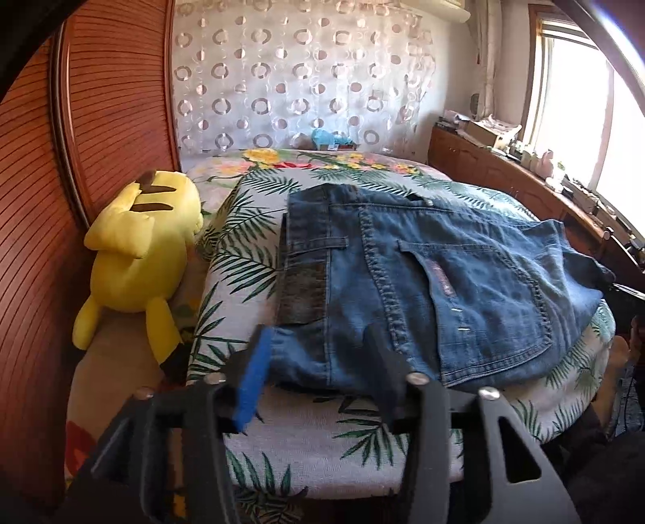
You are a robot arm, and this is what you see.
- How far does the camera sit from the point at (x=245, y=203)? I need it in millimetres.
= 329
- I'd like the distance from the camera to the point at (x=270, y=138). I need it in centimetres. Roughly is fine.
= 184
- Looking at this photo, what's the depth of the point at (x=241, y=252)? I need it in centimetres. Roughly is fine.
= 25
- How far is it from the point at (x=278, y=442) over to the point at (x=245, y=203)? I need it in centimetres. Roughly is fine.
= 29
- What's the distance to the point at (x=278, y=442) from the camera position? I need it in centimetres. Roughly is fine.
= 13
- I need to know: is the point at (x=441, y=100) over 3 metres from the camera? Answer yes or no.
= no
